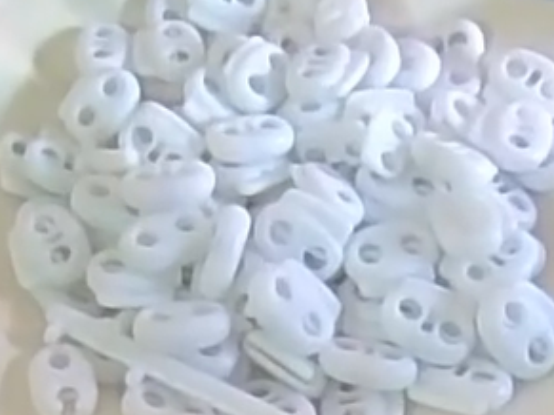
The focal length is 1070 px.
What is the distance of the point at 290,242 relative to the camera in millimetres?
250

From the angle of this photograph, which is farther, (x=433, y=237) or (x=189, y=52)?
(x=189, y=52)

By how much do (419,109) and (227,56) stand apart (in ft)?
0.17

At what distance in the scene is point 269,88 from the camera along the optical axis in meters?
0.27

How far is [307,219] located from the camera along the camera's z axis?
248 millimetres

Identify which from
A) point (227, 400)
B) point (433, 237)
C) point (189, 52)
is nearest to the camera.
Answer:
point (227, 400)

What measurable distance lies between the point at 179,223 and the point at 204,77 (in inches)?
1.77

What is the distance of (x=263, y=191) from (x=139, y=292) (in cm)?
4.1

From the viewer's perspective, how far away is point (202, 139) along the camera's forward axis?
263 millimetres

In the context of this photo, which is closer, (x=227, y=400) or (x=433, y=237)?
(x=227, y=400)

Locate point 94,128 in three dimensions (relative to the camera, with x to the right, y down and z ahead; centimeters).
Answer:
(-4.7, -2.0, 27.2)

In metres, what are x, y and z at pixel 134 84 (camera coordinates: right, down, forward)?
(-0.037, -0.032, 0.278)

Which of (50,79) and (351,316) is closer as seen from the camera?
(351,316)

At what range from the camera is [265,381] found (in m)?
0.25

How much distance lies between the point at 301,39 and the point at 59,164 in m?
0.07

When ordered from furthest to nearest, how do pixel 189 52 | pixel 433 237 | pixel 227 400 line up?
pixel 189 52 → pixel 433 237 → pixel 227 400

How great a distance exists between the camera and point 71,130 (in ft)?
0.89

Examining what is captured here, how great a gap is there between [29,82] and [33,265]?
0.06 m

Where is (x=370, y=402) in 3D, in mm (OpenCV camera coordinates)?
(21, 43, 239)

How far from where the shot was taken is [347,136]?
266mm

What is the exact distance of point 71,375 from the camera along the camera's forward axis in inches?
9.32

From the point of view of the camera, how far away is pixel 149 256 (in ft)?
0.80

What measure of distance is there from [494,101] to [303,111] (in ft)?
0.16
